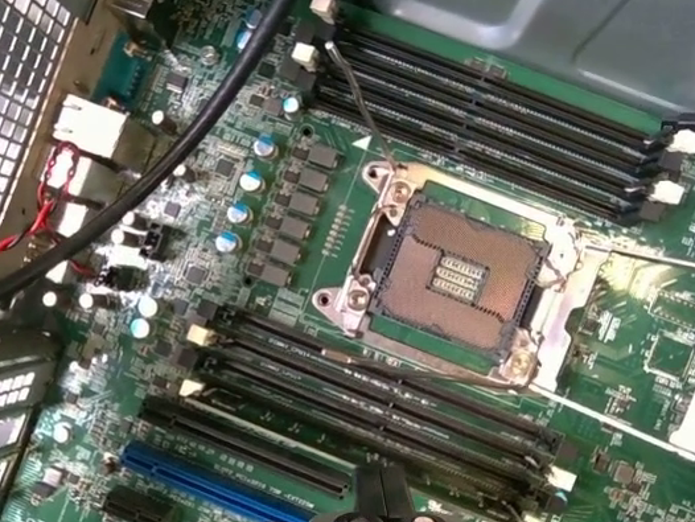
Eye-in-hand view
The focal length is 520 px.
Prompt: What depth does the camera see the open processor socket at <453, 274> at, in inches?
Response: about 8.3 in

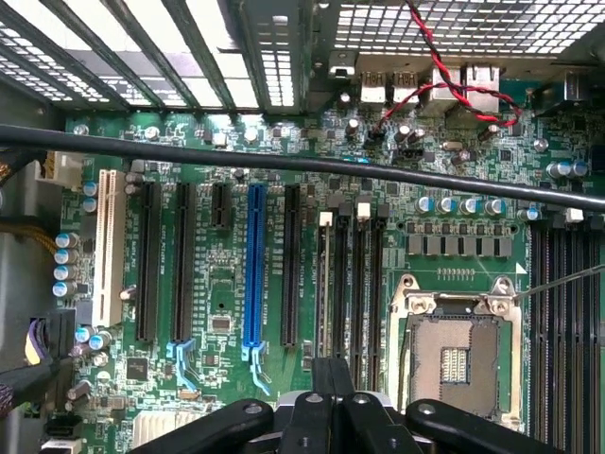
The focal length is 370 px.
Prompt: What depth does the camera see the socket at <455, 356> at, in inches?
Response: about 8.4 in

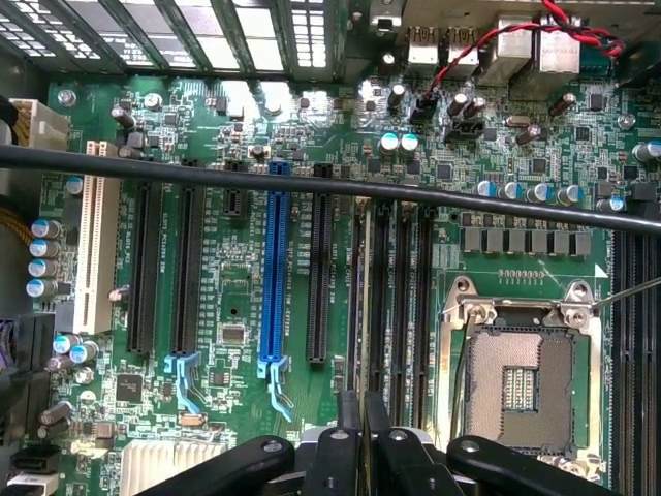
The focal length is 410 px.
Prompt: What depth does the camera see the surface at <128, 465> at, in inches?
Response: about 7.1 in

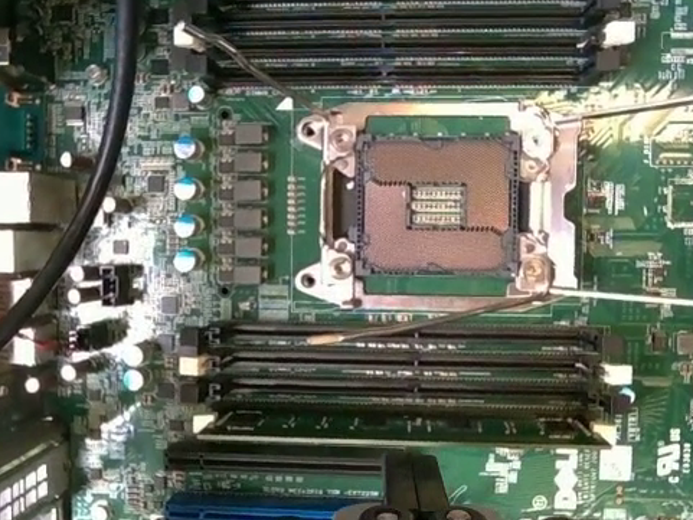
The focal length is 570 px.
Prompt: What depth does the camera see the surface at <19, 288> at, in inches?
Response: about 8.3 in

